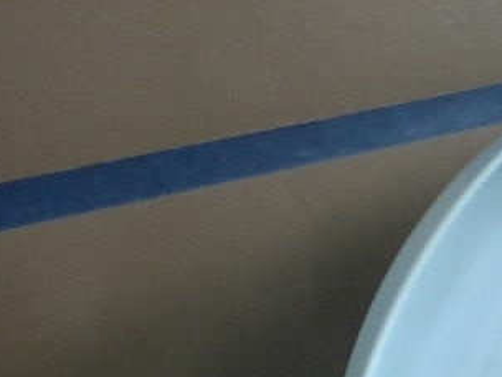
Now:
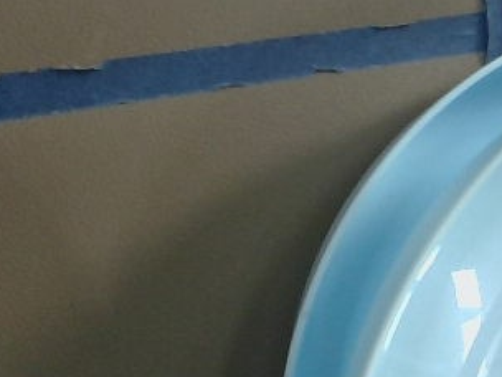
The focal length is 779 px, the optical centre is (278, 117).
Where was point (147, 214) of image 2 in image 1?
out of view
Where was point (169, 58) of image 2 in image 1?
out of view
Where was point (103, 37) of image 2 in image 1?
out of view
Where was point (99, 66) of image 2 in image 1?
out of view
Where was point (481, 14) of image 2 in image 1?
out of view
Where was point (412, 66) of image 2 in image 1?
out of view
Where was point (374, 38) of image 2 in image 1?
out of view
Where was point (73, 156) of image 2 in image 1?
out of view
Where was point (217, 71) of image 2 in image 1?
out of view
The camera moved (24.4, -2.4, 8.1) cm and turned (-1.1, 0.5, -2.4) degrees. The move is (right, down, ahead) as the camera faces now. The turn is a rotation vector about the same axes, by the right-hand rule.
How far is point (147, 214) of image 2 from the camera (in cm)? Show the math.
Same point in image 1: out of view, so can't triangulate
Depth ~ 16.9 cm
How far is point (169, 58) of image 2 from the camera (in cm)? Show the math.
Same point in image 1: out of view, so can't triangulate
Depth ~ 16.7 cm
